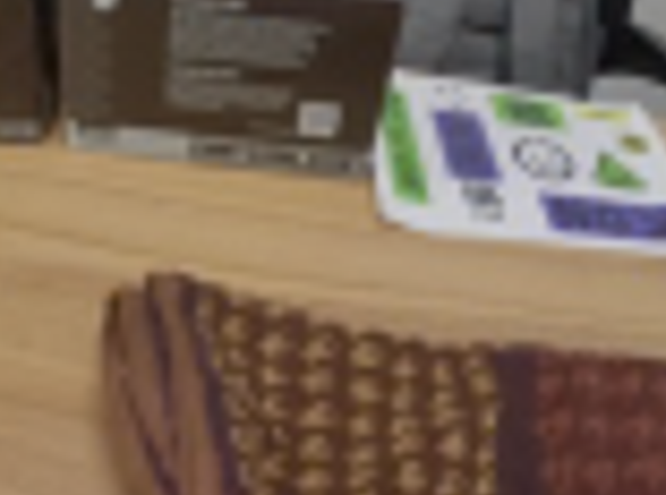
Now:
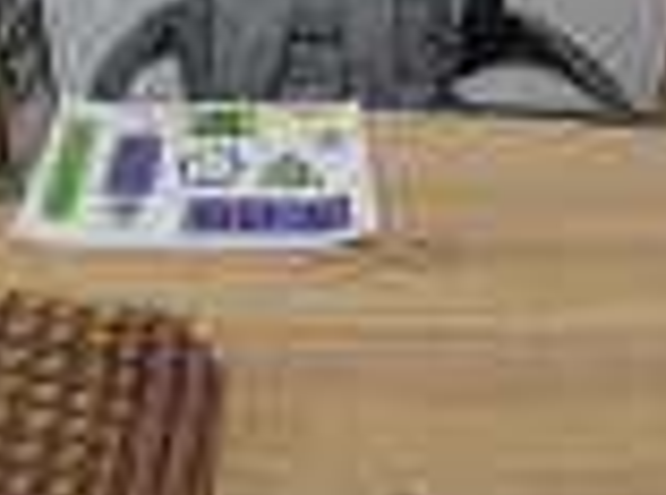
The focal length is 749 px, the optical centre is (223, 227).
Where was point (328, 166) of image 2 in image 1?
[647, 172]
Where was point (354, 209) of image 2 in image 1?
out of view
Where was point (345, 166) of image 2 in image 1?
[662, 174]
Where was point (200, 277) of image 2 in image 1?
[591, 281]
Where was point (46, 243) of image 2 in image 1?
[418, 229]
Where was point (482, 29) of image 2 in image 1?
[605, 37]
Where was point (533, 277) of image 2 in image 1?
out of view
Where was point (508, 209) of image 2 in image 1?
out of view
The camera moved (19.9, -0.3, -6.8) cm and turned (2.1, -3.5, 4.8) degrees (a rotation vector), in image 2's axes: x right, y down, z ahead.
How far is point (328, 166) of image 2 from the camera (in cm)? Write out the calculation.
In image 1: (647, 172)
Lens distortion: too large to triangulate
Depth by eye ~ 43.1 cm
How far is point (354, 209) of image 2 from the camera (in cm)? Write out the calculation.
In image 1: out of view, so can't triangulate
Depth by eye ~ 40.0 cm
